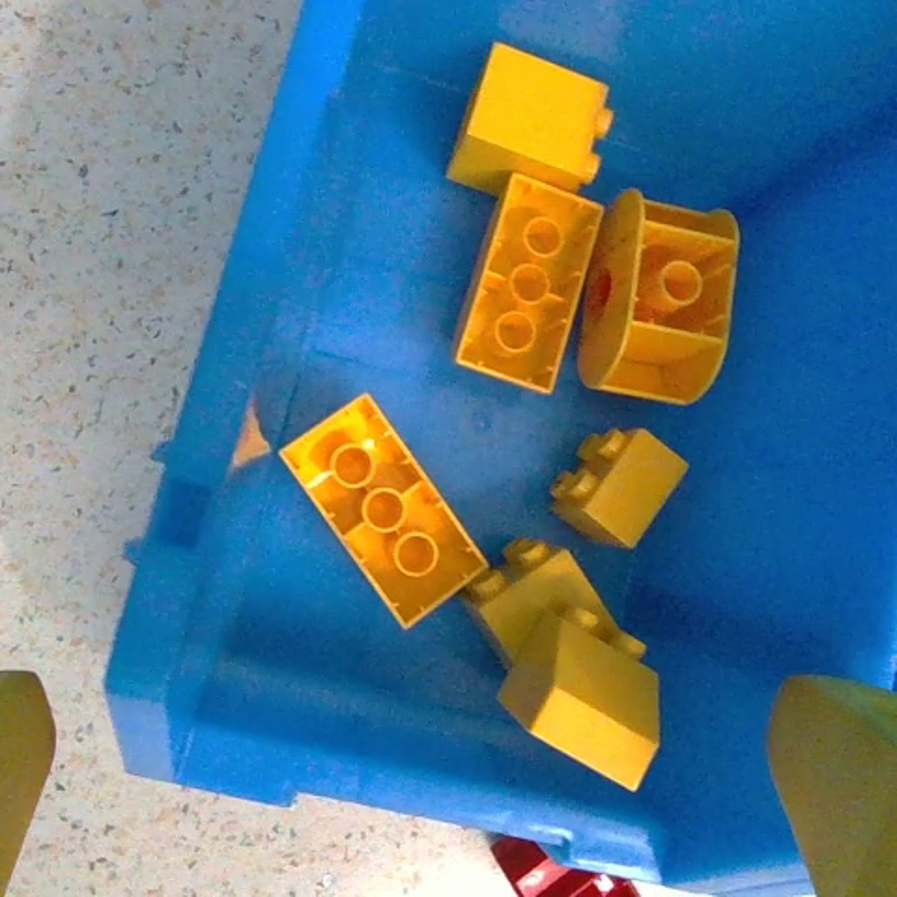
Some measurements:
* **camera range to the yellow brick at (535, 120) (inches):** 8.7
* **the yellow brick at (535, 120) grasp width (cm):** 4.0
